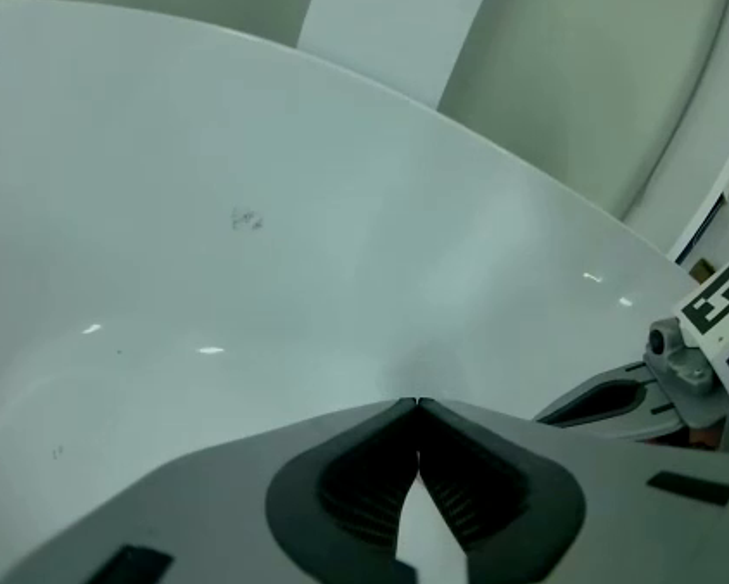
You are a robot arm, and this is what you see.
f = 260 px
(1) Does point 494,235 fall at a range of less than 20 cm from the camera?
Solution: Nope
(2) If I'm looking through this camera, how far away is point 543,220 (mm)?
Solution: About 345 mm
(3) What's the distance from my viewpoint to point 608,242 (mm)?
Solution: About 321 mm
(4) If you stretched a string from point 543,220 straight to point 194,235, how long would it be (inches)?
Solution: About 20.4 in
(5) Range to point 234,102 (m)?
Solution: About 0.246 m
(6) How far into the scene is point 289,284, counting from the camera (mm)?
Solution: About 393 mm
